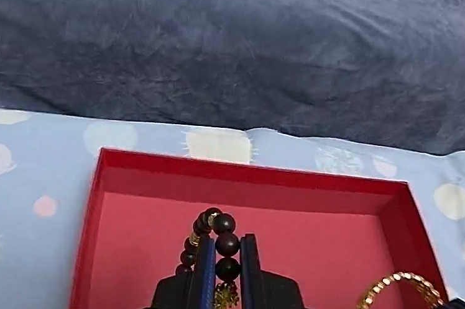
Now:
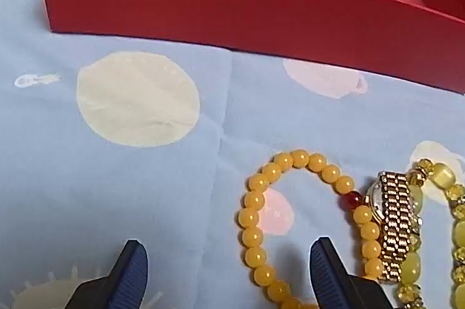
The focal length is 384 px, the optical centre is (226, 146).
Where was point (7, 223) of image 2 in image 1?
out of view
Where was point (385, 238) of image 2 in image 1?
out of view
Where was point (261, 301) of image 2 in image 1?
out of view
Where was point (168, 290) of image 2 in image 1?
out of view
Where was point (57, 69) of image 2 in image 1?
out of view
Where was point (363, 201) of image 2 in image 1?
out of view
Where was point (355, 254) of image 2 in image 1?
out of view
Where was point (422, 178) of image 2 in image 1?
out of view
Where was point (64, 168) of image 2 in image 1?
out of view
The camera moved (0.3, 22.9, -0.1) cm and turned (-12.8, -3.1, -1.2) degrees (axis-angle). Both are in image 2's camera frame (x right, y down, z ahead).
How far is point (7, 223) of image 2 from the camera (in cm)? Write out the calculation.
In image 1: out of view, so can't triangulate
Depth ≈ 11.8 cm
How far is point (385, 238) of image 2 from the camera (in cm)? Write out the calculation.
In image 1: out of view, so can't triangulate
Depth ≈ 13.5 cm
